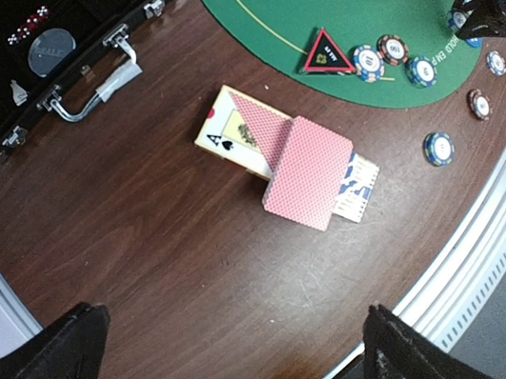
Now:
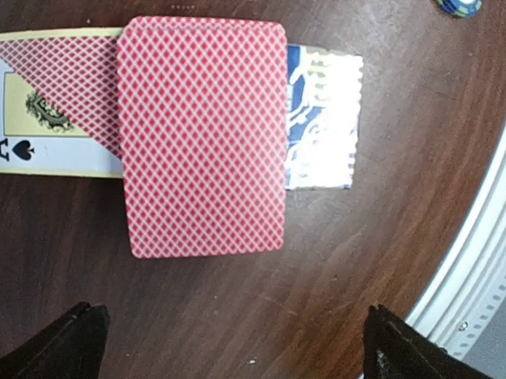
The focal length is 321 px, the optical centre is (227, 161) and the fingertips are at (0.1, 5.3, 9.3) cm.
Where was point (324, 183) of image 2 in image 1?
[348, 215]
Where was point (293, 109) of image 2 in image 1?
[345, 178]
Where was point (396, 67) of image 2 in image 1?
[394, 180]
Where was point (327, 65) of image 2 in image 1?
[363, 165]
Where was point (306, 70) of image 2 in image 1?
[354, 164]
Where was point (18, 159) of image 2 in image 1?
[222, 147]
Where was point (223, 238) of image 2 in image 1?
[303, 216]
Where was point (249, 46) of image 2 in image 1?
[338, 145]
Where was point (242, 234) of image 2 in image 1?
[311, 218]
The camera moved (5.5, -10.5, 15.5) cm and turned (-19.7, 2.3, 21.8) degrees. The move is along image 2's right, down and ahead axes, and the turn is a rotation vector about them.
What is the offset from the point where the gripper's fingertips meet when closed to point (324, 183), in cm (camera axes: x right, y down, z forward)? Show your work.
Match in image 1: (348, 215)
Lens distortion: small
Corrected for the turn = (348, 215) rotated by (19.7, -2.3, -21.8) degrees = (327, 59)
Disparity in y = 59 - 183 = -124 px
Pixels from centre = 59 - 161 = -102 px
Depth = (focal length * move down - pixels from centre * move ahead) / disparity = (321 * (-10.5) - (-102) * 15.5) / (-124) = (-3370.5 - (-1581)) / (-124) = -1789.5 / (-124) = 14.4 cm
Right of the camera = (x - centre x) * depth / focal length = (324 - 227) * 14.4 / 321 = 4.4 cm
Down from the camera = (y - centre y) * depth / focal length = (183 - 161) * 14.4 / 321 = 1.0 cm
Offset = (right, down, depth) - fingertips = (4.4, 1.0, 14.4) - (0.1, 5.3, 9.3) = (4.3, -4.3, 5.1) cm
Between the fingers? no
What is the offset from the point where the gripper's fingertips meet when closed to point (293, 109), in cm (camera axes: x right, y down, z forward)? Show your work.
Match in image 1: (345, 178)
Lens distortion: small
Corrected for the turn = (345, 178) rotated by (19.7, -2.3, -21.8) degrees = (314, 22)
Disparity in y = 22 - 109 = -87 px
Pixels from centre = 22 - 161 = -139 px
Depth = (focal length * move down - pixels from centre * move ahead) / disparity = (321 * (-10.5) - (-139) * 15.5) / (-87) = (-3370.5 - (-2154.5)) / (-87) = -1216 / (-87) = 14.0 cm
Right of the camera = (x - centre x) * depth / focal length = (293 - 227) * 14.0 / 321 = 2.9 cm
Down from the camera = (y - centre y) * depth / focal length = (109 - 161) * 14.0 / 321 = -2.3 cm
Offset = (right, down, depth) - fingertips = (2.9, -2.3, 14.0) - (0.1, 5.3, 9.3) = (2.8, -7.6, 4.7) cm
Between the fingers? no
